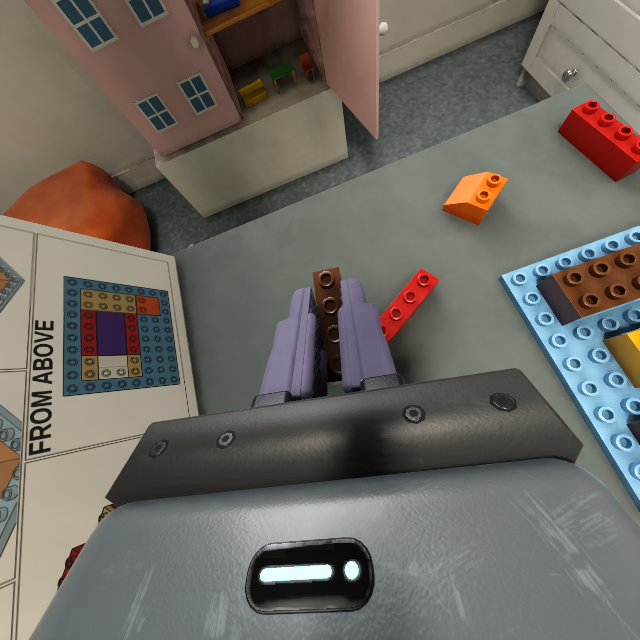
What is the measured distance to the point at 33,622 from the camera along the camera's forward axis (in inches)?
4.89

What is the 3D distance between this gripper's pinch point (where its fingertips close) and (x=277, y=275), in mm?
107

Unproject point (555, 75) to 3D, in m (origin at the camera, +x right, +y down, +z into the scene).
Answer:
(0.844, -0.877, 0.984)

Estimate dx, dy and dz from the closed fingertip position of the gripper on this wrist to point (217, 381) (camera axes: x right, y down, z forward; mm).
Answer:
(-91, 59, 75)

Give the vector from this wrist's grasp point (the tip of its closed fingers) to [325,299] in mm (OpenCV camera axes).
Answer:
(-3, -3, -5)

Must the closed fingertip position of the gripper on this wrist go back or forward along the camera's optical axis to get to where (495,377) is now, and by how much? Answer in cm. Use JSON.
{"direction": "back", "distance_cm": 9.2}

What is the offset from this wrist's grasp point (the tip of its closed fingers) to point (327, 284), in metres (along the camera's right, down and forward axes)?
(-0.002, -0.011, -0.002)

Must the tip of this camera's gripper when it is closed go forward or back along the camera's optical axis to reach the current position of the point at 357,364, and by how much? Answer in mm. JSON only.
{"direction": "back", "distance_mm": 64}

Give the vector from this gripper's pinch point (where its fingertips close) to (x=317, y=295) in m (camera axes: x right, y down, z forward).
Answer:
(-0.008, -0.006, 0.001)

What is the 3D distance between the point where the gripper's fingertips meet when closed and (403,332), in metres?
0.083

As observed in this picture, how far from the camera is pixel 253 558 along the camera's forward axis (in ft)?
0.140

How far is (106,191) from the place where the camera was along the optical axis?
108.9cm

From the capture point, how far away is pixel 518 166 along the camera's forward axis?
0.756 ft

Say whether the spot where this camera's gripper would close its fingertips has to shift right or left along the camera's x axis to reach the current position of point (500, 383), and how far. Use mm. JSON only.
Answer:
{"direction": "right", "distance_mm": 33}

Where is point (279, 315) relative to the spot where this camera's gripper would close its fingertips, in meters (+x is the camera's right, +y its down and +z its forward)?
(-0.041, 0.004, 0.081)

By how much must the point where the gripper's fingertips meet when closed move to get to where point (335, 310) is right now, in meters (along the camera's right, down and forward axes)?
(0.002, 0.003, -0.008)

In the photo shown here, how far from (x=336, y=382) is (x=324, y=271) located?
6.1cm

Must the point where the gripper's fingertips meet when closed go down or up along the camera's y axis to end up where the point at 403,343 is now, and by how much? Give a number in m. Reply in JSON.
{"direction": "down", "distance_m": 0.026}
